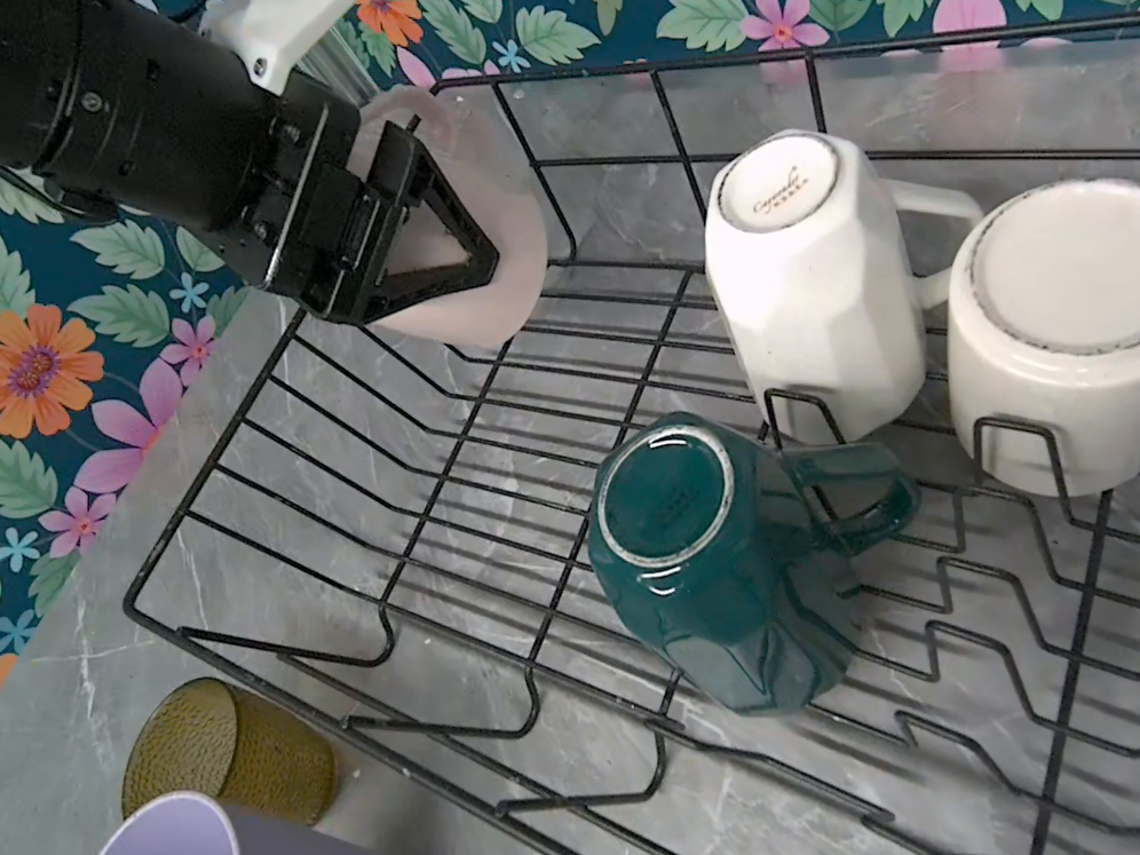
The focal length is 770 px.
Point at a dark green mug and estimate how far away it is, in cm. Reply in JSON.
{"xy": [718, 555], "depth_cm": 23.3}
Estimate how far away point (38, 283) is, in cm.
61.8
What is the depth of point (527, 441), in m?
0.472
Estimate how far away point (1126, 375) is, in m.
0.239
